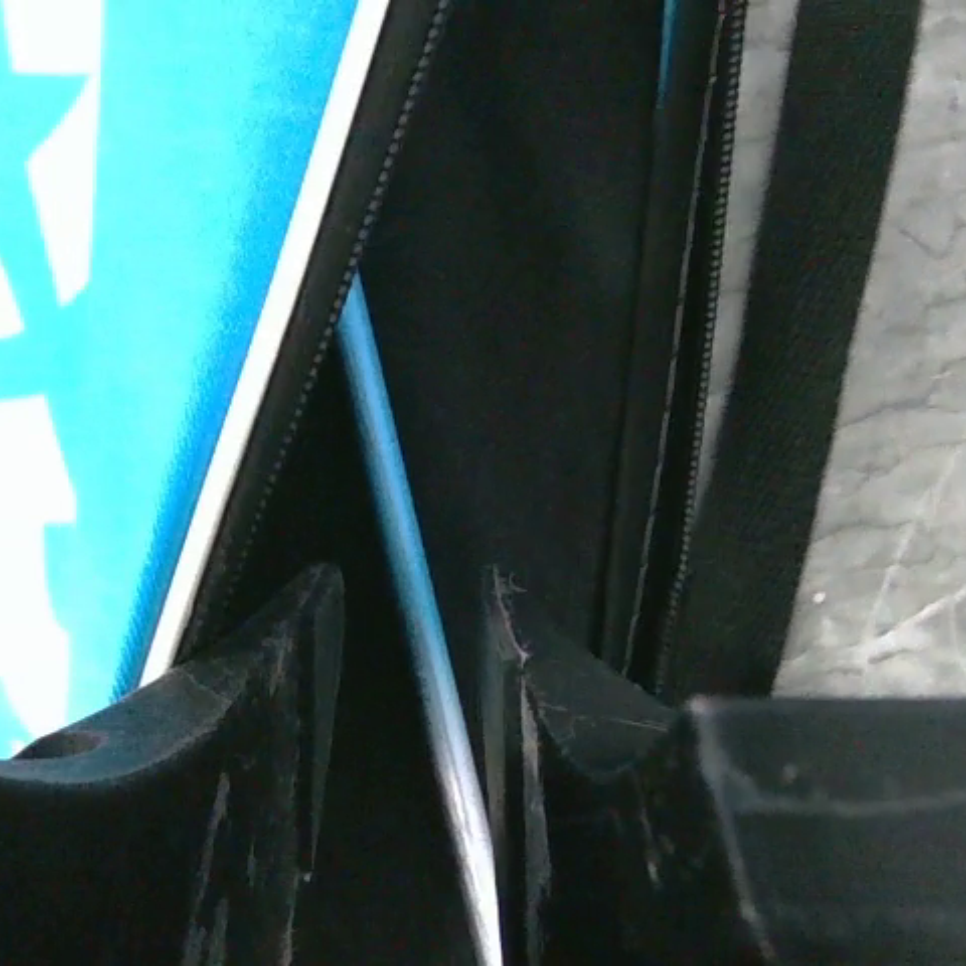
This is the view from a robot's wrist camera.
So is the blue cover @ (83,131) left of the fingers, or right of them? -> Left.
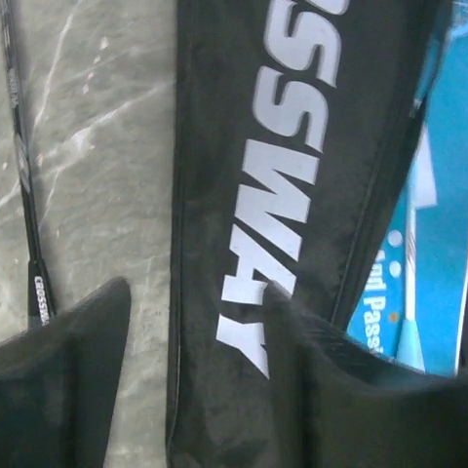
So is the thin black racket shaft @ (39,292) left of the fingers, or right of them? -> Left.
